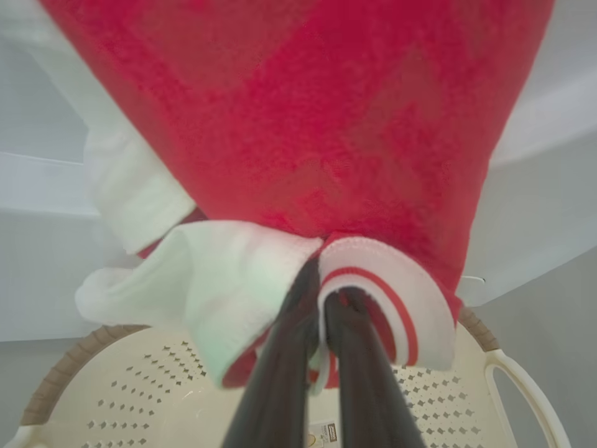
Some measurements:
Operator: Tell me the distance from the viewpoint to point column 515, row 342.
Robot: 34.8 centimeters
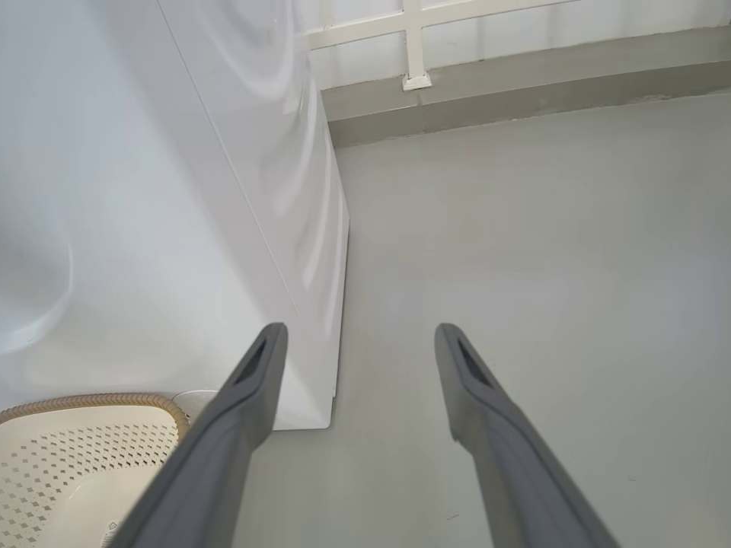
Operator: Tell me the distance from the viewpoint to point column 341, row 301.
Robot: 53.8 centimeters
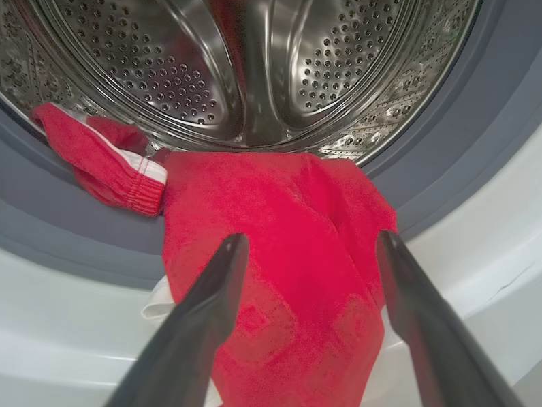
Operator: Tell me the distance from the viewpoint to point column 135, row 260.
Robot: 20.7 centimeters
